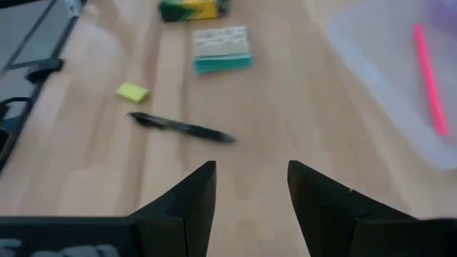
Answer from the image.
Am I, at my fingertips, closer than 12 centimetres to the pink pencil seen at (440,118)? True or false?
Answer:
false
